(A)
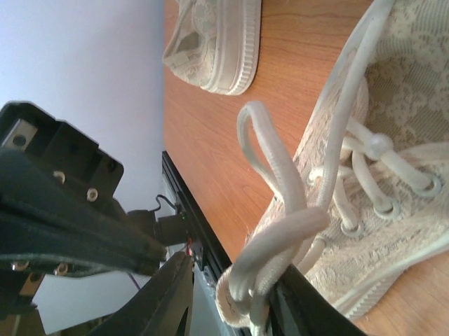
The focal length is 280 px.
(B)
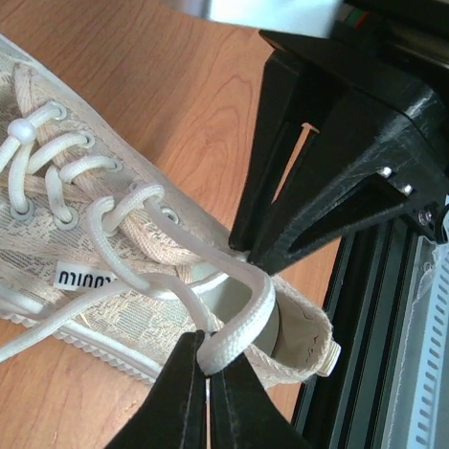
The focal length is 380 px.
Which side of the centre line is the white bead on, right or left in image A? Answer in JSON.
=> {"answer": "right"}
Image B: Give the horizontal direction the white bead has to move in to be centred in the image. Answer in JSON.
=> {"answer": "right"}
